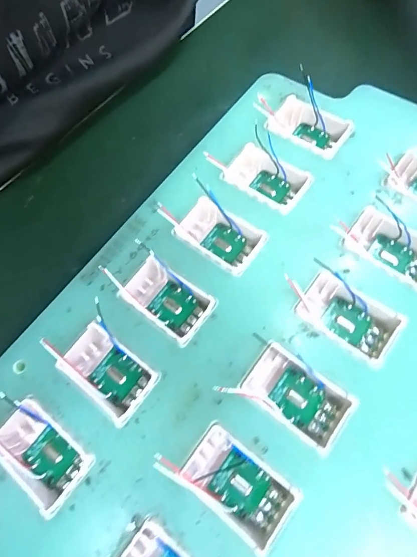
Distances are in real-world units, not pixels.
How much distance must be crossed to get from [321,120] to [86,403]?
14.9cm

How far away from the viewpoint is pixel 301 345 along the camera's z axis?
0.12 m

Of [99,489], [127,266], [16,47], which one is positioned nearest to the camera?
[99,489]

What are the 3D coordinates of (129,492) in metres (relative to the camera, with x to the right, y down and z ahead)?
(-0.024, 0.065, 0.107)

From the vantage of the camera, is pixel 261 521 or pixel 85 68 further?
pixel 85 68

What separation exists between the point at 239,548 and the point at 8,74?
206 millimetres

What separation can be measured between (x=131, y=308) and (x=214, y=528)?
0.240 feet

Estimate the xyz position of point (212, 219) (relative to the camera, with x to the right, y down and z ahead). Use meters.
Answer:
(0.002, -0.025, 0.148)

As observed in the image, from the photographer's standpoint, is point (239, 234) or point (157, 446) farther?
point (239, 234)

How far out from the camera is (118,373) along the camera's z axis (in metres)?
0.13

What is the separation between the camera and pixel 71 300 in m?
0.13

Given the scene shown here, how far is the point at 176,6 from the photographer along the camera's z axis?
208 millimetres

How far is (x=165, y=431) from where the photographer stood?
0.11 meters

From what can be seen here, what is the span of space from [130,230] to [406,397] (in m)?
0.11

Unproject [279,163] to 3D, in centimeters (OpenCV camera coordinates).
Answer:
(3.0, -4.7, 14.6)

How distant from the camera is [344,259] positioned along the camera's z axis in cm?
12.8

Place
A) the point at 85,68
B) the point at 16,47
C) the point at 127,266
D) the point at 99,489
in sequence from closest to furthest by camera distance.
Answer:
the point at 99,489
the point at 127,266
the point at 16,47
the point at 85,68

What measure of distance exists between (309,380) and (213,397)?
0.112 feet

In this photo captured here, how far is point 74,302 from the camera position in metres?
0.13

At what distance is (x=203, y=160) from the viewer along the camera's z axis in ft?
0.49

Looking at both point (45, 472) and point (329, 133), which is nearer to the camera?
point (45, 472)

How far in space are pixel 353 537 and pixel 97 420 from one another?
3.24 inches

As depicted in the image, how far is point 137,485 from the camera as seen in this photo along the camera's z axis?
0.11 m
